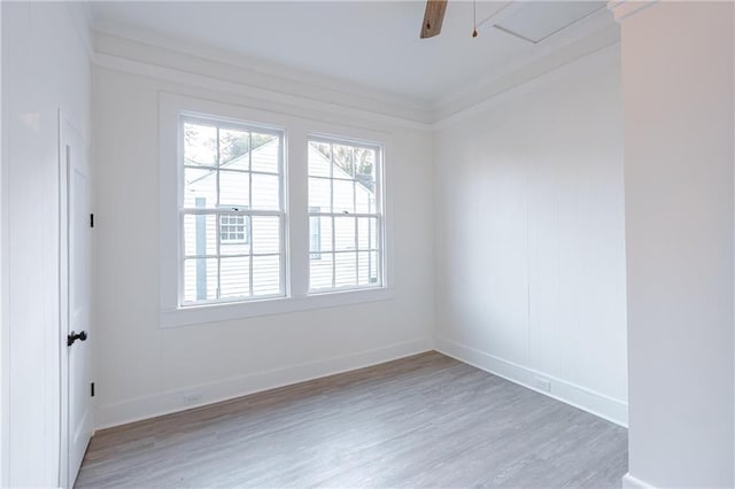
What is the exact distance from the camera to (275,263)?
10.8 feet

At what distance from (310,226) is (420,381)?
1863mm

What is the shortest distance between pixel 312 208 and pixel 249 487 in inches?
92.6

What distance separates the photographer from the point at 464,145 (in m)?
3.77

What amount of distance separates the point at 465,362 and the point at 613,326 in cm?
158

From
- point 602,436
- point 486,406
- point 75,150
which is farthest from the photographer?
point 486,406

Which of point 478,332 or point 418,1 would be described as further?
point 478,332

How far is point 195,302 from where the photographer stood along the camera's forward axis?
9.57ft

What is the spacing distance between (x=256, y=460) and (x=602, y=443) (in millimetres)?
2232

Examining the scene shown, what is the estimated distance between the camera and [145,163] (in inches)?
105

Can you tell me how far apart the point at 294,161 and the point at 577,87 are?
2.49 meters

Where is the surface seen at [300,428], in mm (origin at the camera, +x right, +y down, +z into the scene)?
(-489, 1342, 2488)

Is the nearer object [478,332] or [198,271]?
[198,271]

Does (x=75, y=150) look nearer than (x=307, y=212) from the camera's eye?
Yes

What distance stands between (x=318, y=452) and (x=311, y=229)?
200cm

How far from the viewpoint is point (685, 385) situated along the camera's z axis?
5.00 ft

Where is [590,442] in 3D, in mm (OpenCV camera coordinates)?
(1475, 1308, 2258)

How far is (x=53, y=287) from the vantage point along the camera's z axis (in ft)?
5.20

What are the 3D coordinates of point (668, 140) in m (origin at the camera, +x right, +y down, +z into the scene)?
(1.37, -0.47, 1.56)

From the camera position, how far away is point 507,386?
10.3ft

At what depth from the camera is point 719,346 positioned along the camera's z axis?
4.68 feet

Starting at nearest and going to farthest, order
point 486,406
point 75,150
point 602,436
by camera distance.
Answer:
point 75,150
point 602,436
point 486,406

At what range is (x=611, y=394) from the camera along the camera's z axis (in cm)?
254
